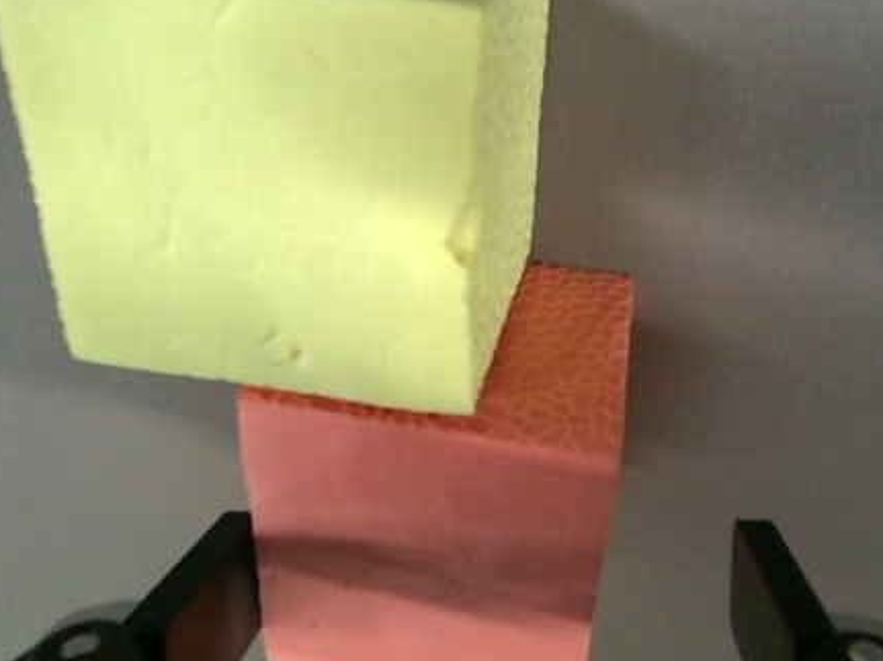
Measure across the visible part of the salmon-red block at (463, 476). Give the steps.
Actual span ≈ 5.8 cm
Endpoints: (240, 439), (614, 501)
Span in pixels = √((614 − 240)² + (501 − 439)²) = 379 px
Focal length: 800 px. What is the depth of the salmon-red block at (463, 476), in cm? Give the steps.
Depth = focal length × actual span ÷ span in pixels = 800 × 5.8 ÷ 379 = 12.2 cm
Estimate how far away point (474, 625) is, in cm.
13.3
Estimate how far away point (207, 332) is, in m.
0.113
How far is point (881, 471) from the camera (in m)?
0.180
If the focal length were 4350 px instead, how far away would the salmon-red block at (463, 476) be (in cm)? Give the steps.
Depth = focal length × actual span ÷ span in pixels = 4350 × 5.8 ÷ 379 = 66.6 cm
